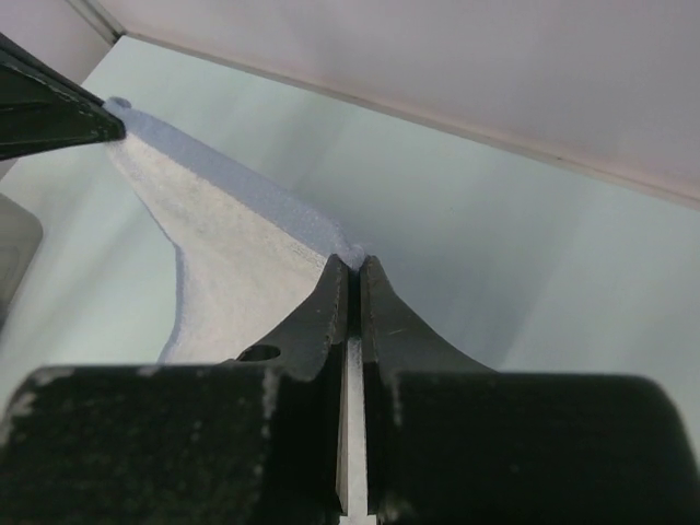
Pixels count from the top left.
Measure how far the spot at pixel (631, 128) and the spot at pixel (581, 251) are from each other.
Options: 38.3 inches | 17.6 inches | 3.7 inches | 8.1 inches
3.7 inches
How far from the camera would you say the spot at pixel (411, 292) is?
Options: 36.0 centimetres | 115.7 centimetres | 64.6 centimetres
36.0 centimetres
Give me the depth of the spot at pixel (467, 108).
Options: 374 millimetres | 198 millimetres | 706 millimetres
374 millimetres
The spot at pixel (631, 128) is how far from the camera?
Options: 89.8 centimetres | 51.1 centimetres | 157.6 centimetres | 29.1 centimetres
29.1 centimetres
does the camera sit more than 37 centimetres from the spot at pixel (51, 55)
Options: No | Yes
Yes
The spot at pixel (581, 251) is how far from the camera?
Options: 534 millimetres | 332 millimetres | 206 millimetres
332 millimetres
